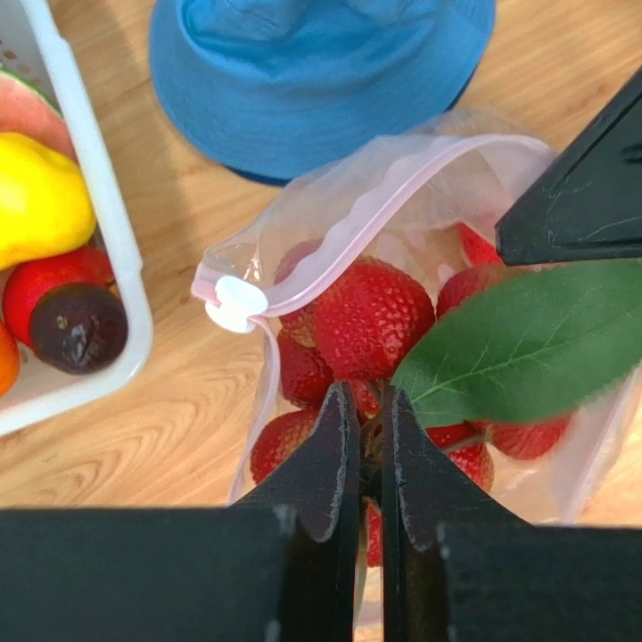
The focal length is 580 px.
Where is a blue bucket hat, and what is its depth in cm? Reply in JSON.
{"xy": [322, 68], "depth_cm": 36.4}
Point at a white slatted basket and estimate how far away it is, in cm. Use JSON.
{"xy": [120, 255], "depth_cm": 32.5}
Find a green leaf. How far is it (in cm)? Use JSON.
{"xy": [537, 343], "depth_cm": 16.3}
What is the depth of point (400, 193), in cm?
15.1
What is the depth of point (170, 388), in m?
0.431
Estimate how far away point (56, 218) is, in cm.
32.1
